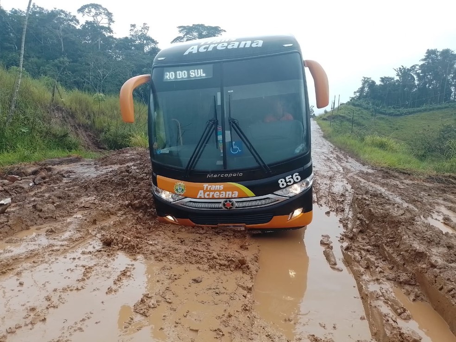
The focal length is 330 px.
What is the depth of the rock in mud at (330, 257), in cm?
381.0
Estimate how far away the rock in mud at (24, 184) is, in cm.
588.7
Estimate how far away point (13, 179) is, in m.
6.133
